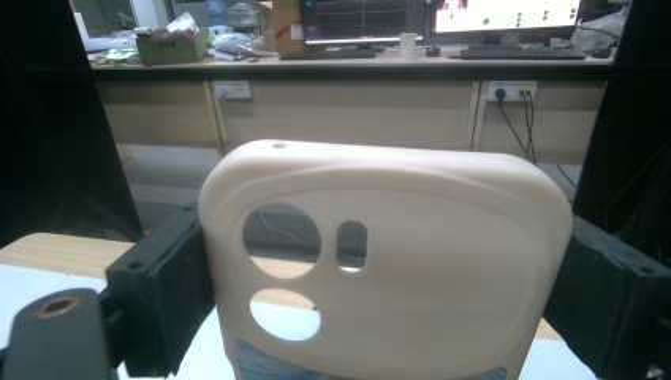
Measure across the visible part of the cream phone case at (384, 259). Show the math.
Actual span ≈ 7.8 cm
Edges: (209, 259), (561, 259)
Apparent span = 561 - 209 = 352 px
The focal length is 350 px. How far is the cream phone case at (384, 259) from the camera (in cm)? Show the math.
Distance = focal length · actual span / apparent span = 350 · 7.8 / 352 = 7.8 cm
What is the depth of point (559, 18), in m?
1.563
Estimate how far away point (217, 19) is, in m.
3.996
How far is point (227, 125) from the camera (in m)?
1.708
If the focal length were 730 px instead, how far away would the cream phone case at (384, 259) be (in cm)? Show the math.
Distance = focal length · actual span / apparent span = 730 · 7.8 / 352 = 16.2 cm
